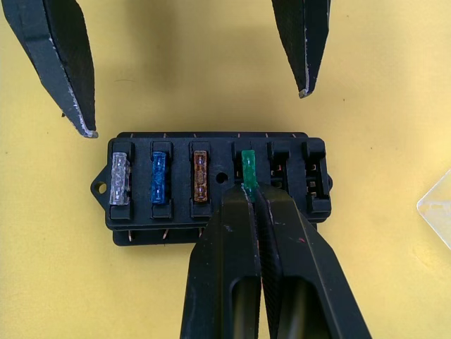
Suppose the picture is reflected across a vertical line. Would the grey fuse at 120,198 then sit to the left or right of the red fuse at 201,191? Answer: right
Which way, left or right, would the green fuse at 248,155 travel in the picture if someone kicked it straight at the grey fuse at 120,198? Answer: left
